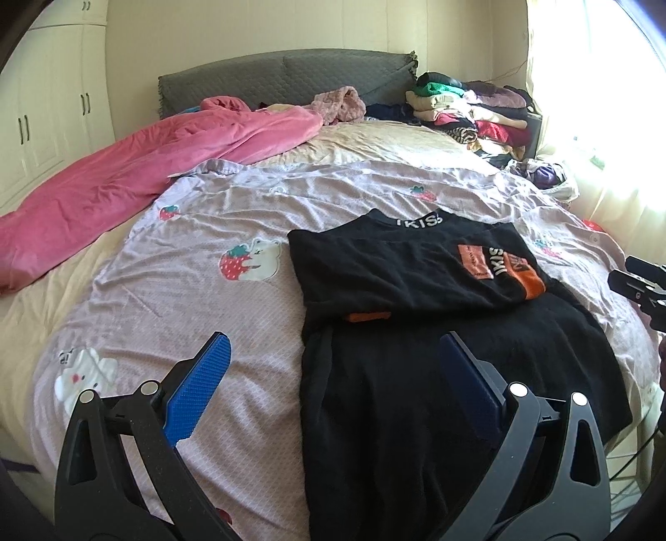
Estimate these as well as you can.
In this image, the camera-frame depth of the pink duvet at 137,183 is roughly 56 centimeters.
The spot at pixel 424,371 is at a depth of 20 centimeters.
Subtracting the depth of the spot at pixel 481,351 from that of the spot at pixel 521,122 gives 109 centimeters.
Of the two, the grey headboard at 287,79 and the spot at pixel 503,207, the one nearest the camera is the spot at pixel 503,207.
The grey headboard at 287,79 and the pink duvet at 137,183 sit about 159 centimeters from each other.
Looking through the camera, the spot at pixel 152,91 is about 151 centimeters away.
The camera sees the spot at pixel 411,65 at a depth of 156 centimeters.
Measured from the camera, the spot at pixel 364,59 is 155 centimeters away.
